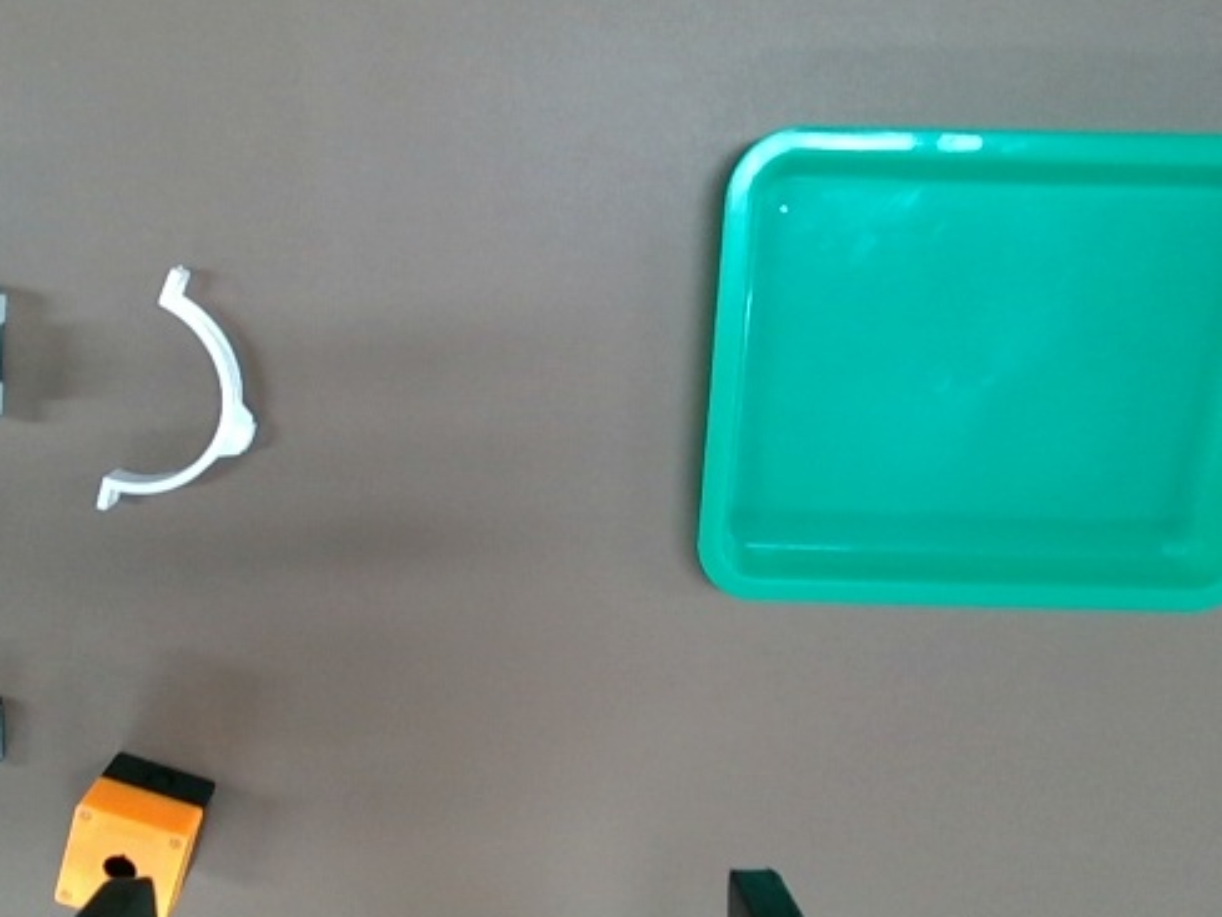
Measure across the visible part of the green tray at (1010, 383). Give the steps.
Physical span ≈ 26.3 cm
Opposite edges: (998, 603), (1006, 133)
Span in the image = √((1006 − 998)² + (603 − 133)²) = 470 px
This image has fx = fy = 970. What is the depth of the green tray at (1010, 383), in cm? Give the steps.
Depth = focal length × physical span / span in the image = 970 × 26.3 / 470 = 54.3 cm
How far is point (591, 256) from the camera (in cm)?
54.6
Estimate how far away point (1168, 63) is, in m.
0.506
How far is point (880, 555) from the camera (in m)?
0.590
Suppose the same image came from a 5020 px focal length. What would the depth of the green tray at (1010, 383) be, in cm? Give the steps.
Depth = focal length × physical span / span in the image = 5020 × 26.3 / 470 = 280.9 cm
